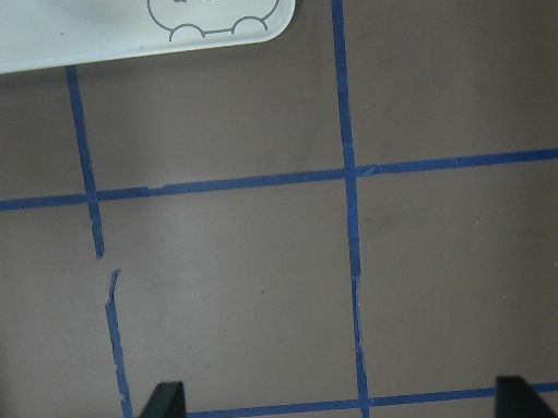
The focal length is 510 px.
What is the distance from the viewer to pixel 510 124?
1.506 feet

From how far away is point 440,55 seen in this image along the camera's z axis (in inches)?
17.68

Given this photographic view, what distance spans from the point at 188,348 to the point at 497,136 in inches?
14.24

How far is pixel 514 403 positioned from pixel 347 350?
1.288 feet

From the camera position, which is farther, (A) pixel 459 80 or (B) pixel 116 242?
(B) pixel 116 242

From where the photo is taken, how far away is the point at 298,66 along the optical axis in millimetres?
456

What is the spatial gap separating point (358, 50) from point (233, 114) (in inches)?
4.98

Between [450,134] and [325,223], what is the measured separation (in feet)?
0.47

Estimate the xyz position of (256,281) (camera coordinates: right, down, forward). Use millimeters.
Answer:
(-22, 70, 497)

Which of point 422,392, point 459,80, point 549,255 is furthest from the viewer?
point 422,392

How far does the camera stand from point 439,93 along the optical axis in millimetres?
456

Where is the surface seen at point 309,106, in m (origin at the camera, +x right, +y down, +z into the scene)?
(0.028, -0.094, 0.463)

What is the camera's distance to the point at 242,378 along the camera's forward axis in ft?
1.70

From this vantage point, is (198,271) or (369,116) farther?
(198,271)

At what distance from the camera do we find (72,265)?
0.50 m

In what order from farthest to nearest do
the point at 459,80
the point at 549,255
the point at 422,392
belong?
1. the point at 422,392
2. the point at 549,255
3. the point at 459,80

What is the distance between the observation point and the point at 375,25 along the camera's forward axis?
44.6cm

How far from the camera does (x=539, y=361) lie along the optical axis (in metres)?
0.51

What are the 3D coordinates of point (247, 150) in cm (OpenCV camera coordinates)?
(-2.9, -5.5, 47.2)

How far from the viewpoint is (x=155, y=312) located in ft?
1.66

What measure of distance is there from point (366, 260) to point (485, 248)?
4.54 inches

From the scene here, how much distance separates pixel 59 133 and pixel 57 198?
60mm

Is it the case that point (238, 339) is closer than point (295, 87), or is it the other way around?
point (295, 87)
